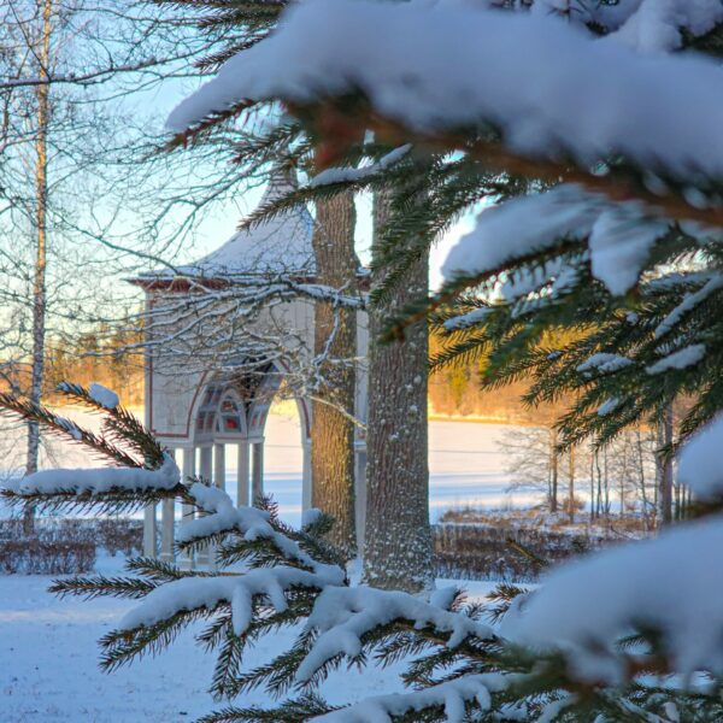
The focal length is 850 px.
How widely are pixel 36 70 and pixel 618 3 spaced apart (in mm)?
11557

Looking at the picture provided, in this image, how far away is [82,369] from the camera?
48.2ft

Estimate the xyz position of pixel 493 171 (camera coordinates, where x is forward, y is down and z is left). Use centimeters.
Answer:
(58, -13, -9)

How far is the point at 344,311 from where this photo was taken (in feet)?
35.9

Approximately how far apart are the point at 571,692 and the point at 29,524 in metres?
17.5

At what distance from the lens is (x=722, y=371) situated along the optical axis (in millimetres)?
1175

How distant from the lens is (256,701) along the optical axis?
6.54 m

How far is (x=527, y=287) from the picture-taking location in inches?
28.4

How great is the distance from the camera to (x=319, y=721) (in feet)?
4.35

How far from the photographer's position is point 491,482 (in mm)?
29875

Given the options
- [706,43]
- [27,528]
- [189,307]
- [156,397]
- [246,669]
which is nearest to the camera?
[706,43]

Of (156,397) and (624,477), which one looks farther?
(624,477)

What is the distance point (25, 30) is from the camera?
816cm

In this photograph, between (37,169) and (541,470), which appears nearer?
(37,169)

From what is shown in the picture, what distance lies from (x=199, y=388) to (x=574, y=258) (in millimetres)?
12477

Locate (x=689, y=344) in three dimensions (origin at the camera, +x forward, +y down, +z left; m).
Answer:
(1.09, -0.02, -0.42)

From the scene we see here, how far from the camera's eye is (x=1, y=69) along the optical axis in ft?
34.2

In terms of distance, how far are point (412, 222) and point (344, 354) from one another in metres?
10.3

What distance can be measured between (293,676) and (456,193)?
1099mm

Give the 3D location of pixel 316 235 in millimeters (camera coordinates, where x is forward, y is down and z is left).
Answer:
(10312, -1535, 551)

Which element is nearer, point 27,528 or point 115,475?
point 115,475

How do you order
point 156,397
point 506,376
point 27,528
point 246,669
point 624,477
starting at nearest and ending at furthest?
point 506,376 → point 246,669 → point 156,397 → point 27,528 → point 624,477

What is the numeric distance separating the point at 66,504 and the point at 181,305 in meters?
8.09
